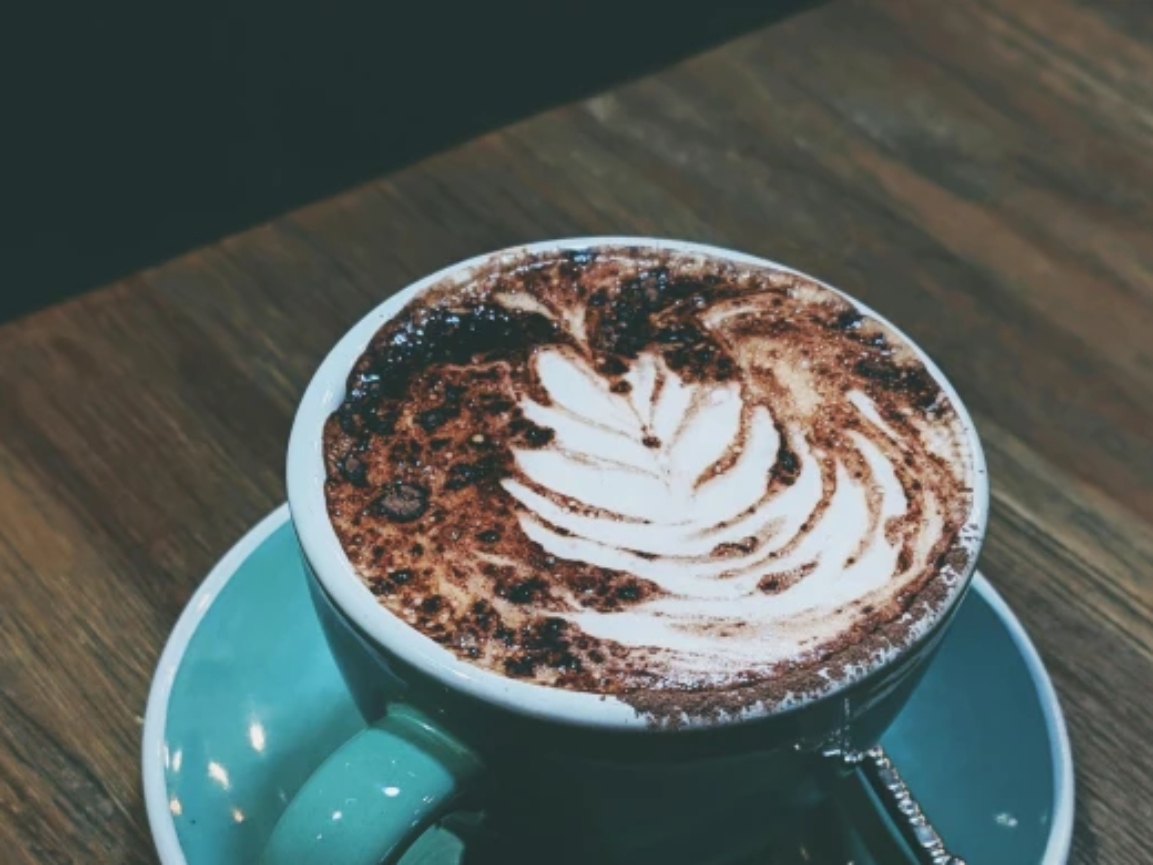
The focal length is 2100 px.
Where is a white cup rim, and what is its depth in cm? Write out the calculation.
Pixel: (491, 682)
Edge pixels: (291, 502), (976, 555)
Apparent span = sqrt((976 - 291)^2 + (555 - 502)^2) = 687 px
Physical span: about 10.3 cm
Depth = focal length * physical span / apparent span = 2100 * 10.3 / 687 = 31.5 cm
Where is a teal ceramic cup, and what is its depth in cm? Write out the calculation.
Pixel: (524, 757)
Edge pixels: (291, 804), (916, 677)
Apparent span = sqrt((916 - 291)^2 + (804 - 677)^2) = 638 px
Physical span: about 9.4 cm
Depth = focal length * physical span / apparent span = 2100 * 9.4 / 638 = 30.9 cm
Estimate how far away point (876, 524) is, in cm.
32.9
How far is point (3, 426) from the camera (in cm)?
42.2
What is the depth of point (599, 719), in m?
0.298
